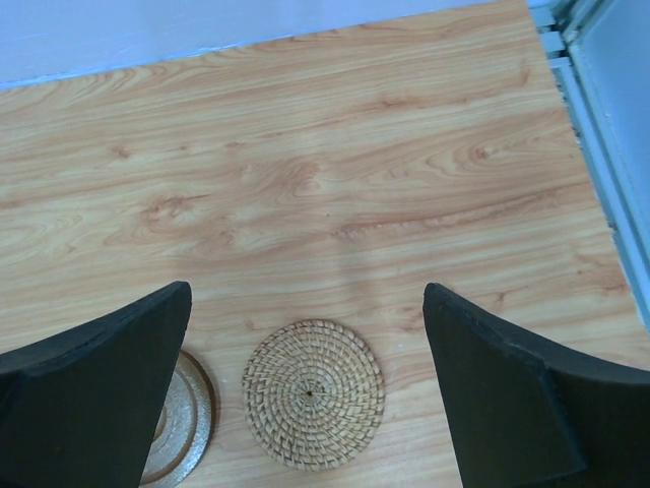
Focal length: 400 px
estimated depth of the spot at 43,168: 35.3 cm
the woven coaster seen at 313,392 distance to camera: 29.9 cm
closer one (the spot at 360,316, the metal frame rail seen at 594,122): The spot at 360,316
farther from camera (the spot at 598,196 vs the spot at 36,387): The spot at 598,196
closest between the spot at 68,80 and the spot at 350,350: The spot at 350,350
